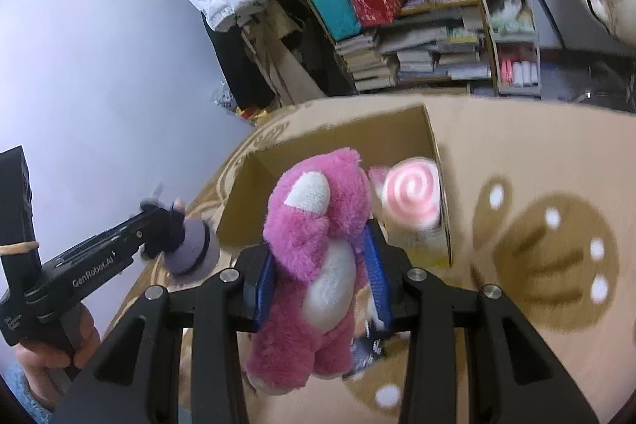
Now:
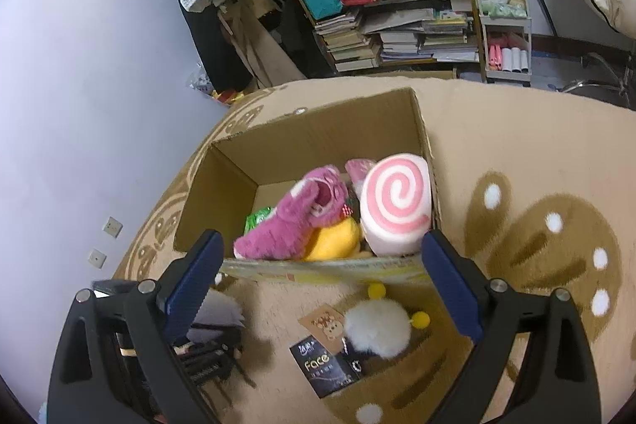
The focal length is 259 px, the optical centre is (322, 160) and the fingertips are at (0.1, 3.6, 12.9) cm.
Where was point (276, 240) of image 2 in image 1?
[306, 233]
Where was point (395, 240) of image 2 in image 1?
[411, 227]
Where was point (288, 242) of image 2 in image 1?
[316, 234]
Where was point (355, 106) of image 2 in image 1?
[374, 121]
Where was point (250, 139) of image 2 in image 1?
[283, 147]
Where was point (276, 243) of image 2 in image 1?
[306, 236]
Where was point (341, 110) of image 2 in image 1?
[362, 125]
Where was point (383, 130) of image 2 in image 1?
[399, 140]
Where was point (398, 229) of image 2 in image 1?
[413, 217]
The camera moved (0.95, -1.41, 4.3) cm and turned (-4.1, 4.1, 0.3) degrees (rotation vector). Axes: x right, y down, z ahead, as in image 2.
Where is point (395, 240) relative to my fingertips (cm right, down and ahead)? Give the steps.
In image 1: (411, 227)
Lens distortion: small
Corrected for the turn = (411, 227) rotated by (4.1, -4.1, -0.3) degrees = (390, 206)
Parallax in y = 206 - 240 = -34 px
Pixels from centre = 206 - 160 = 46 px
Depth = (focal length * move down - pixels from centre * move ahead) / parallax = (259 * (-1.41) - 46 * 4.3) / (-34) = (-365.19 - 197.8) / (-34) = -562.99 / (-34) = 16.6 cm
Right of the camera ≈ 5.0 cm
Down from the camera ≈ 5.5 cm
Offset = (right, down, depth) - fingertips = (5.0, 5.5, 16.6) - (0.1, 3.6, 12.9) = (4.9, 1.9, 3.7) cm
If I closed now, would that point be between the fingertips? no
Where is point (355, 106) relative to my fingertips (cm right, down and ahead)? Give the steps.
In image 1: (374, 121)
Lens distortion: small
Corrected for the turn = (374, 121) rotated by (4.1, -4.1, -0.3) degrees = (355, 102)
Parallax in y = 102 - 106 = -4 px, too small to triangulate
Depth by eye ≈ 23.4 cm
Right of the camera ≈ 3.1 cm
Down from the camera ≈ -5.0 cm
Offset = (right, down, depth) - fingertips = (3.1, -5.0, 23.4) - (0.1, 3.6, 12.9) = (3.0, -8.6, 10.5) cm
If I closed now, would that point be between the fingertips? no
